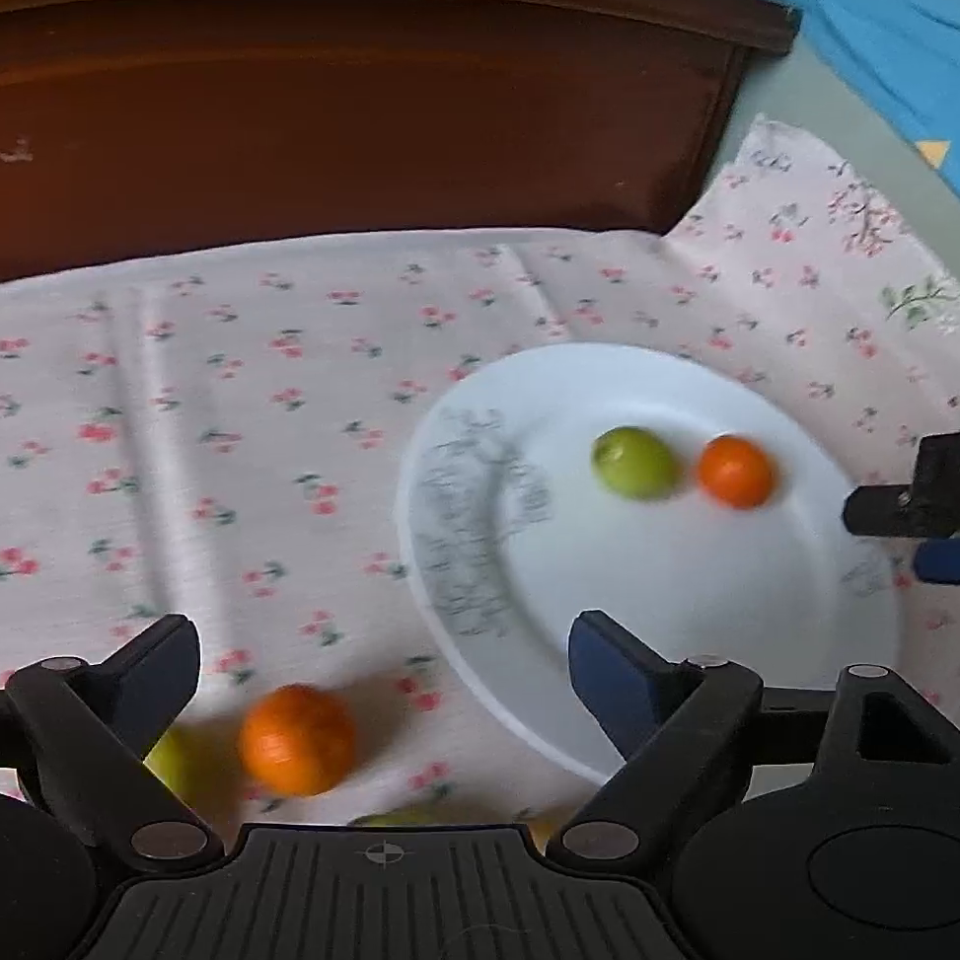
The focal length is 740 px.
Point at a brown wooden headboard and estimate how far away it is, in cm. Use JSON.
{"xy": [306, 62], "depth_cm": 28.8}
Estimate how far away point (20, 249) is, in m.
0.309
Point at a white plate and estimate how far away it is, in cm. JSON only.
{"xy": [514, 539], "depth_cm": 25.8}
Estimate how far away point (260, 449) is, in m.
0.274
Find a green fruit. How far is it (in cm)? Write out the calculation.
Position in the image: (634, 463)
Edges: (630, 497), (640, 428)
Span in the image = sqrt((640 - 630)**2 + (497 - 428)**2) = 70 px
Physical span ~ 2.8 cm
Distance = focal length * physical span / span in the image = 740 * 2.8 / 70 = 29.6 cm
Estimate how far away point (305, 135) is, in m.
0.318
